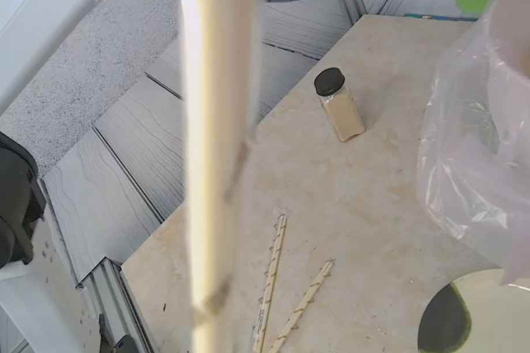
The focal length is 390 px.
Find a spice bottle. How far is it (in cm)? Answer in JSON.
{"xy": [338, 102], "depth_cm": 56.5}
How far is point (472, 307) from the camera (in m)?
0.379
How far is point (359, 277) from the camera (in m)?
0.467
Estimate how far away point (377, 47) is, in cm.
70.0
